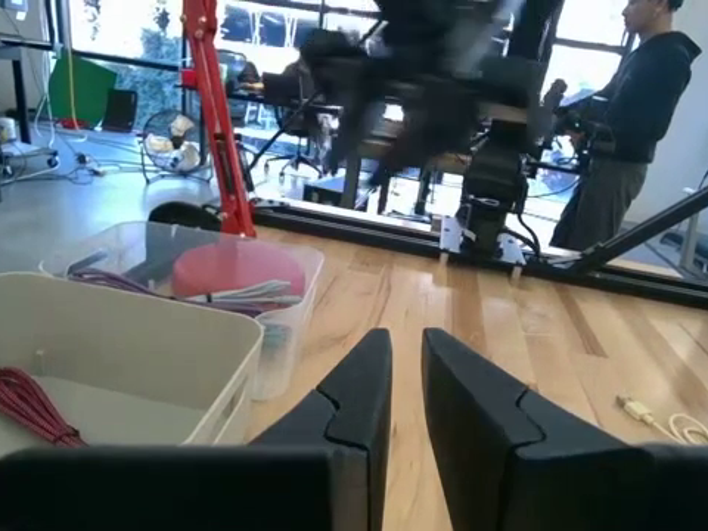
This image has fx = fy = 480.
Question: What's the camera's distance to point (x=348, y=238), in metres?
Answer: Its depth is about 0.738 m.

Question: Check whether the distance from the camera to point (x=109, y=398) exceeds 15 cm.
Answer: yep

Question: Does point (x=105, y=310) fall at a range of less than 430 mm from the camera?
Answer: yep

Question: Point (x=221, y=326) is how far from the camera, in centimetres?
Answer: About 31.3 cm.

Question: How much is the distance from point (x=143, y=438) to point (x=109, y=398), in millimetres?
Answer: Roughly 50 mm.

